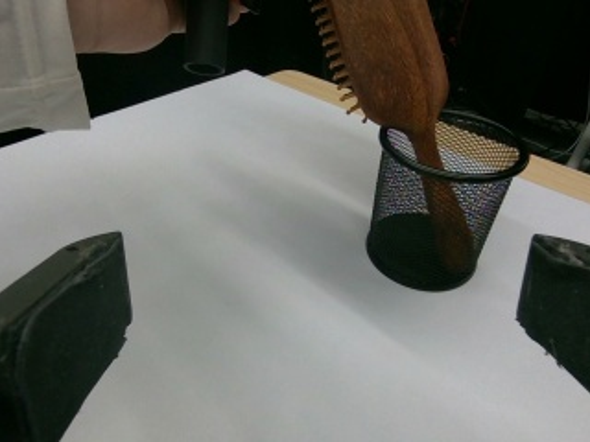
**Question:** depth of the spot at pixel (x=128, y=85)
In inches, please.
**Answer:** 31.0 inches

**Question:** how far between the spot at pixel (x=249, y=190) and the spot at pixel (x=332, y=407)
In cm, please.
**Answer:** 21.2 centimetres

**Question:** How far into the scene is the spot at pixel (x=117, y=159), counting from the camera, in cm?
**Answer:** 41.0 centimetres

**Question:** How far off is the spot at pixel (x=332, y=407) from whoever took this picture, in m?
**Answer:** 0.217 metres

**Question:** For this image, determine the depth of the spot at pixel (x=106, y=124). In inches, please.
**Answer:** 18.5 inches

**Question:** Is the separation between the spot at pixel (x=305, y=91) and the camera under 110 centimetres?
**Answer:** yes

